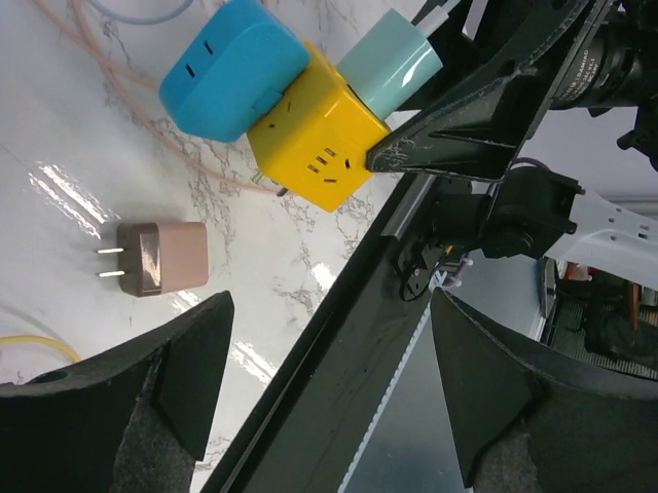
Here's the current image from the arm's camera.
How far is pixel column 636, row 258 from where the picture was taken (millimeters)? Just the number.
369
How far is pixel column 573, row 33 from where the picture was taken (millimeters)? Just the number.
178
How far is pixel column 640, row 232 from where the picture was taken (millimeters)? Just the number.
370
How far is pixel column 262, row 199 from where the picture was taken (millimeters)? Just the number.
308
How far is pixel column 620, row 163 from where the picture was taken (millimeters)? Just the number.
658
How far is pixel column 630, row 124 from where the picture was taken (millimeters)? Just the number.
607
